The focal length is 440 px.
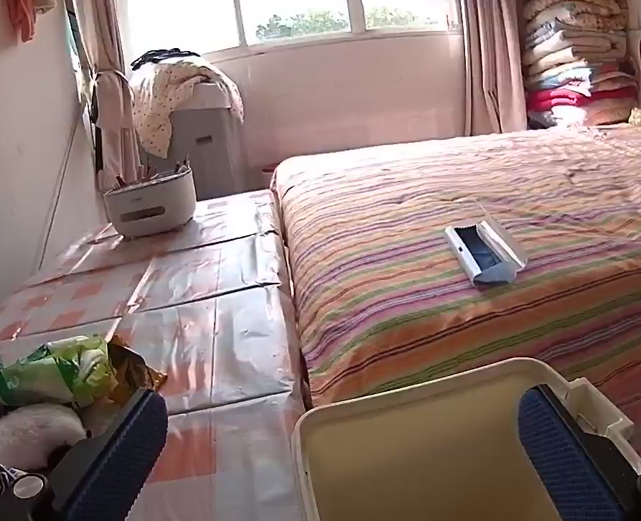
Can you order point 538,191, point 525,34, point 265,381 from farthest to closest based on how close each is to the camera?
point 525,34, point 538,191, point 265,381

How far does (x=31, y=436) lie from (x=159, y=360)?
0.18 meters

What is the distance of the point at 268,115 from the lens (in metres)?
2.75

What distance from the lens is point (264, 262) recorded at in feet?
2.22

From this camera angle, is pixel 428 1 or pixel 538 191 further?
pixel 428 1

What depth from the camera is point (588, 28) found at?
1.99m

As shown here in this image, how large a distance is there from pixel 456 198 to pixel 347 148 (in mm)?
2184

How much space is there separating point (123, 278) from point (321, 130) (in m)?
2.32

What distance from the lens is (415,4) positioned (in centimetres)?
262.5

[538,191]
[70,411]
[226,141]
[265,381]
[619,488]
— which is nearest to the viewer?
[619,488]

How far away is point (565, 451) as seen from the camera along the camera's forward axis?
0.258 feet

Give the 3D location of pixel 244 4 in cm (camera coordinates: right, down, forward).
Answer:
(-50.7, -165.5, 249.0)

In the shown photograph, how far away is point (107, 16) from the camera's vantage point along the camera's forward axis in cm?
154.7

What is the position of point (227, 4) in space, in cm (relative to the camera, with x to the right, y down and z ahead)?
(-61.6, -164.7, 246.4)

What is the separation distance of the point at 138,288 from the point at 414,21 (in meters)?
2.79

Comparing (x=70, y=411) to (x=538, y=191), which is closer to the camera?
(x=70, y=411)

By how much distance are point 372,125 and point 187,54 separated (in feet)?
4.25

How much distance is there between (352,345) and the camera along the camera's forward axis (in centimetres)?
44.2

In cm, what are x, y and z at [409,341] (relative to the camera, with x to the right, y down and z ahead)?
(8.7, 7.9, 42.3)

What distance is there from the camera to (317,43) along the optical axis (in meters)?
2.63

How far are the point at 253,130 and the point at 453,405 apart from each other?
2.67m

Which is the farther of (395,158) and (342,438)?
(395,158)

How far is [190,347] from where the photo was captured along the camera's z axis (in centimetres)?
46.6
